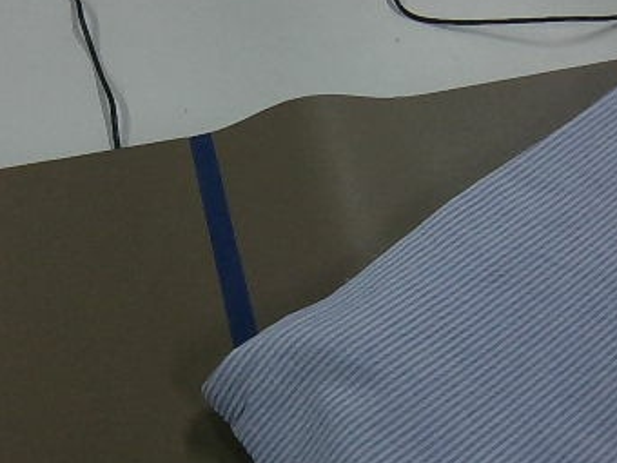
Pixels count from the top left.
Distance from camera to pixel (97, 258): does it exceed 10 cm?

Yes.

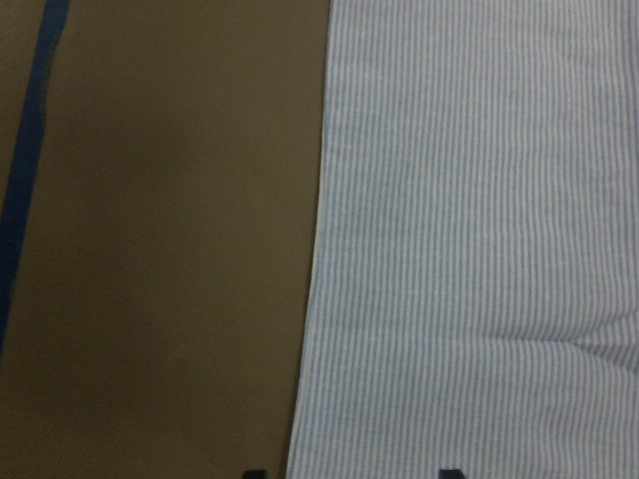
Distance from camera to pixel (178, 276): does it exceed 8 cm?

Yes.

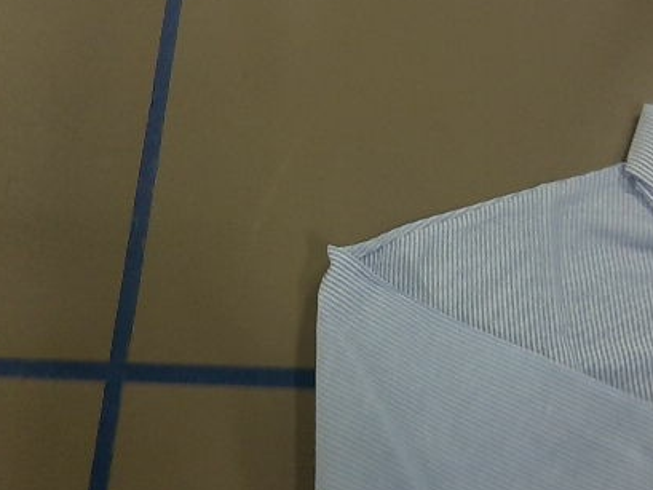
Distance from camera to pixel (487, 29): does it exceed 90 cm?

No.

